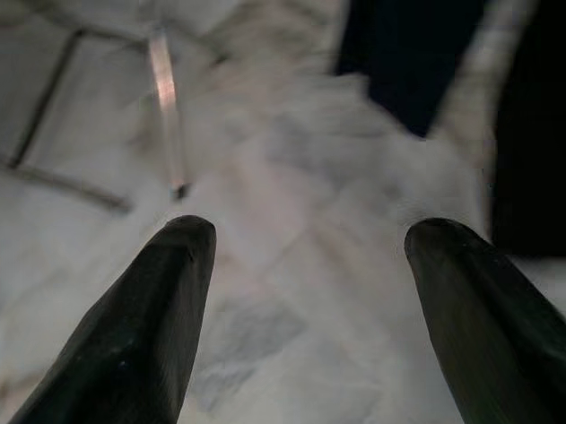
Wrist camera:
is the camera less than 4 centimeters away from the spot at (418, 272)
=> No
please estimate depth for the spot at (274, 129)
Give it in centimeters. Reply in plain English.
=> Looks like 89.1 centimeters.
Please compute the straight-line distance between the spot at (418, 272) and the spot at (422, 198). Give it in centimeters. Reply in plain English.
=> Estimated: 77.0 centimeters.
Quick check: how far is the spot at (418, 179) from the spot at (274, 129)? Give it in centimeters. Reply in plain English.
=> They're about 36.1 centimeters apart.
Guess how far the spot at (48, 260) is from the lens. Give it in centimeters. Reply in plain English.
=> The depth is 80.6 centimeters.
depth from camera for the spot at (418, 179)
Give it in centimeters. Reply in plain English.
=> 82.7 centimeters or so.
